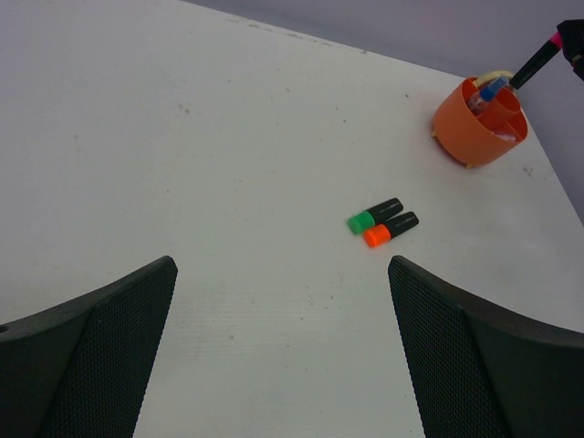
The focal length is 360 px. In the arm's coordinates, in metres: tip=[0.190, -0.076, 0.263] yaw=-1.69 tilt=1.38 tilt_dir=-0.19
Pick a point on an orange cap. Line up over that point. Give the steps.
Orange cap: at (376, 236)
Where the gripper would land: (201, 367)
Error right in the picture ≈ 0.215 m
Error up in the picture ≈ 0.178 m
Picture right, in the arm's axes = (cos(yaw), sin(yaw)) = (cos(-1.69), sin(-1.69)) = (-0.119, -0.993)
Picture up, in the arm's axes = (-sin(yaw), cos(yaw)) = (0.993, -0.119)
Move = error right × picture right + error up × picture up = 0.215 × (-0.119, -0.993) + 0.178 × (0.993, -0.119) = (0.151, -0.235) m
Goal = tip + move = (0.190, -0.076) + (0.151, -0.235) = (0.341, -0.311) m
Distance to move = √(0.151² + (-0.235)²) = 0.279 m
Lined up before moving (within 0.02 m)? 0.279 ≥ 0.02, so no
